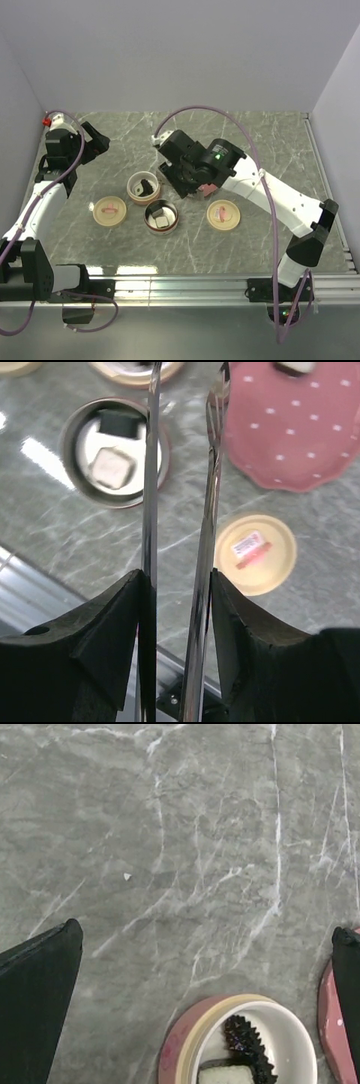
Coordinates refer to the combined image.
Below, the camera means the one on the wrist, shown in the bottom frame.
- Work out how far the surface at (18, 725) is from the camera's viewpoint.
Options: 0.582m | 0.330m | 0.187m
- 0.330m
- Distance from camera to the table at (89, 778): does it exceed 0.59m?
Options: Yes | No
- No
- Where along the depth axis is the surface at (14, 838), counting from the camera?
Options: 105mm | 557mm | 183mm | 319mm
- 319mm
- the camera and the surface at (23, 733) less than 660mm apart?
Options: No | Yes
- Yes
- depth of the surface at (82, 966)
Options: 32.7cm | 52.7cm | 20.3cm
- 32.7cm
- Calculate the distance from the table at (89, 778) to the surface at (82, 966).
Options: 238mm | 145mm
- 145mm
